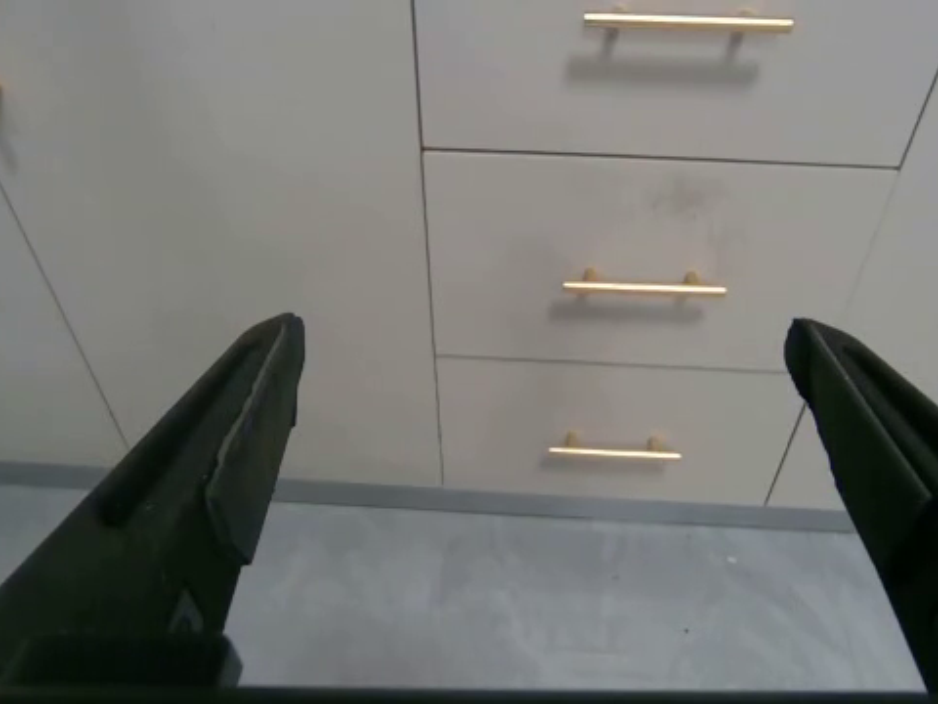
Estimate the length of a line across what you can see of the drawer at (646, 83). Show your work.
Physical size ≈ 39.4 cm
Endpoints: (421, 83), (931, 83)
Size in pixels = 931 − 421 = 510 px
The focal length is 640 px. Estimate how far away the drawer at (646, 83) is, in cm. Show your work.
Distance = focal length × physical size ÷ size in pixels = 640 × 39.4 ÷ 510 = 49.4 cm
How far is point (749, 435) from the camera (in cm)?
71.1
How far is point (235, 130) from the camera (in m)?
0.54
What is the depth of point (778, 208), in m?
0.55
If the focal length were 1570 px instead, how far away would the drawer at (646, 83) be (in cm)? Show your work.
Distance = focal length × physical size ÷ size in pixels = 1570 × 39.4 ÷ 510 = 121.3 cm
